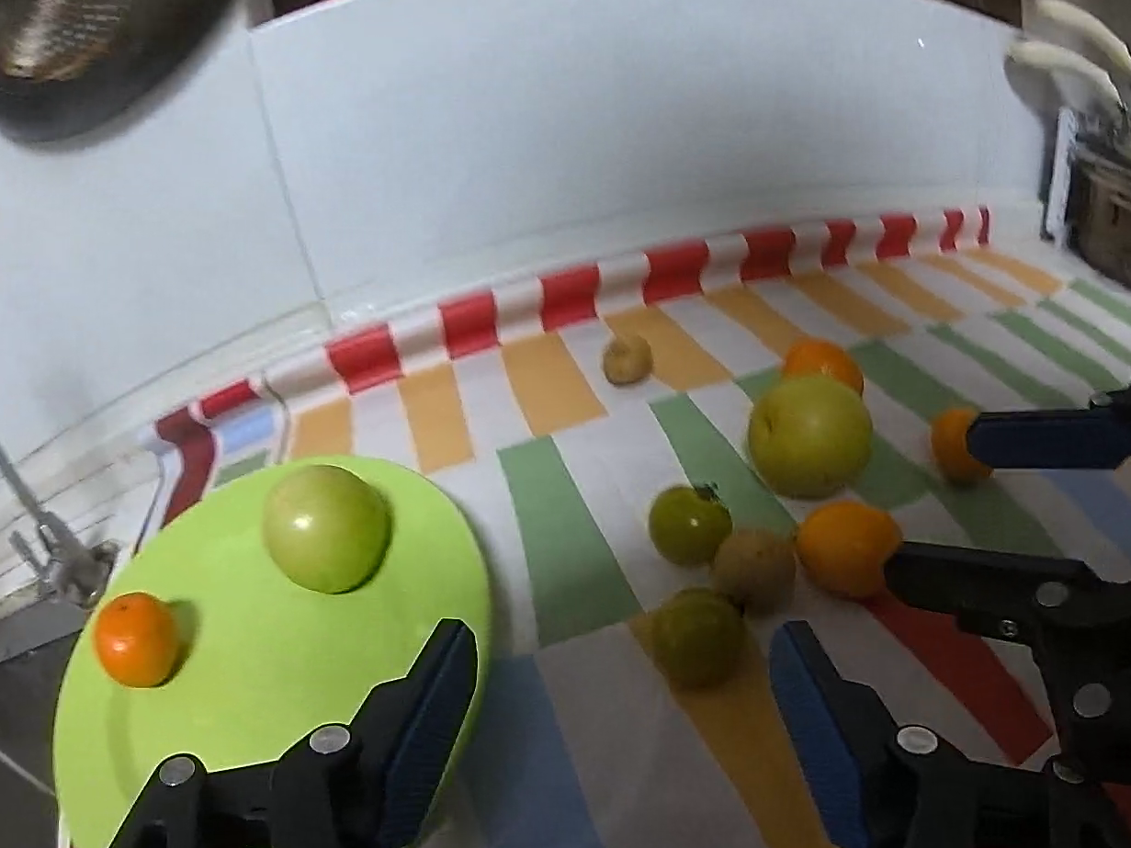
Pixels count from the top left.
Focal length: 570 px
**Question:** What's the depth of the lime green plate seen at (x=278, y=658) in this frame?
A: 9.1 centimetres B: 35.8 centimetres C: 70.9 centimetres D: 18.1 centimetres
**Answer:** D: 18.1 centimetres

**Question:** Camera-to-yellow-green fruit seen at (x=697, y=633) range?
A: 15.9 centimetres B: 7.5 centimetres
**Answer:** A: 15.9 centimetres

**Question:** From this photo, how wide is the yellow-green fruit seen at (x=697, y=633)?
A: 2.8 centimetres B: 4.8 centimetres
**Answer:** A: 2.8 centimetres

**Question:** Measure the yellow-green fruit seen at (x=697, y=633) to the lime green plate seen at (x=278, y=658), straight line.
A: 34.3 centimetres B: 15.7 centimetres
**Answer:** B: 15.7 centimetres

